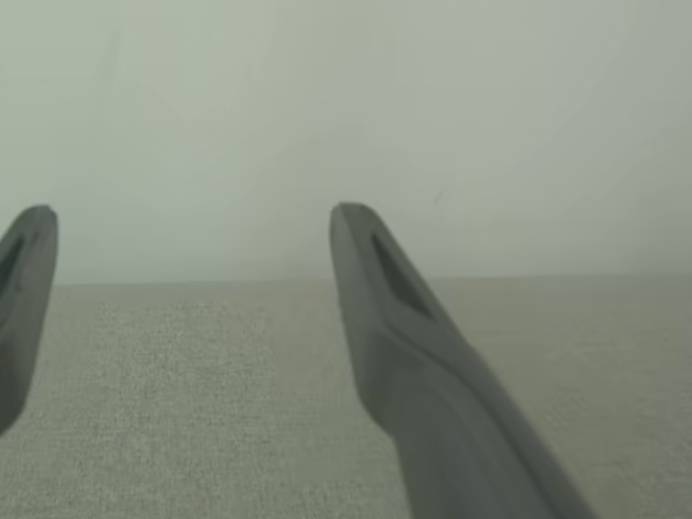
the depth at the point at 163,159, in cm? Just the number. 52.5
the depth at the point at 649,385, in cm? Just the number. 36.4
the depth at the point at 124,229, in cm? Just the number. 54.0
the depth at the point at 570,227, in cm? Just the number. 65.4
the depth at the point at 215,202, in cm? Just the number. 55.3
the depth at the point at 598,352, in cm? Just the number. 38.6
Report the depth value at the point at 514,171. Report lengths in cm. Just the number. 61.5
